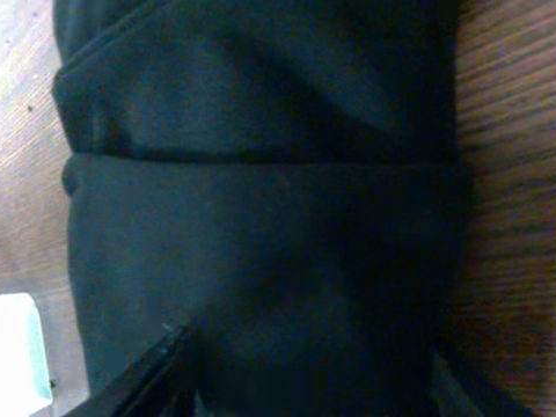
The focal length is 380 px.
Input: Estimate, in the real 3D scene, the distance from the black garment at (266, 198) to the point at (312, 123). (in mm) Return JSON.
Output: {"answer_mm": 21}
Input: Estimate how far from the lens the black garment at (266, 198) is. (in mm) Return JSON.
Output: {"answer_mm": 83}
Input: The point at (109, 114) — depth? (in mm) Return JSON.
Output: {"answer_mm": 130}
Input: Depth estimate for the point at (499, 115), please. (in mm) Return JSON.
Output: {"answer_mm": 85}
Input: What distance separates the point at (312, 123) from the camera? (in mm) Return JSON.
Output: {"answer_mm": 87}
